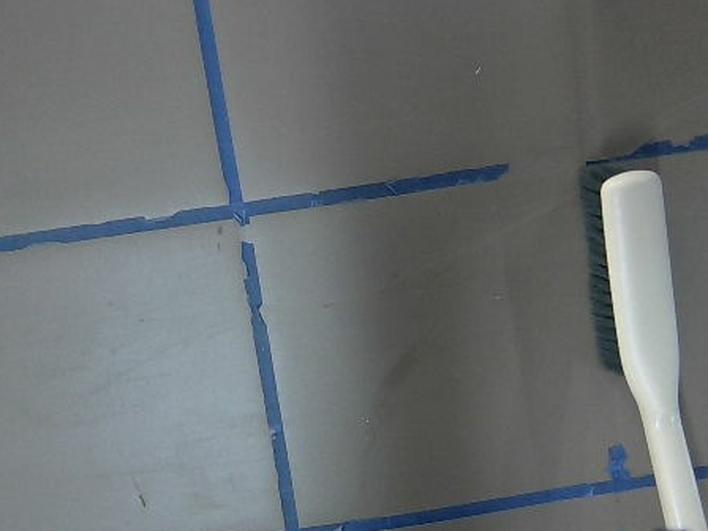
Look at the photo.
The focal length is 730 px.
How far away does the point at (422, 299) sit from the point where this was shot? A rough figure will do. -> Approximately 51 centimetres.
How far away does the point at (233, 362) sit from the point where this was shot? A rough figure will do. -> Approximately 51 centimetres.
How far away does the point at (293, 356) sit from the point where this was shot? A rough figure will do. -> Approximately 51 centimetres.
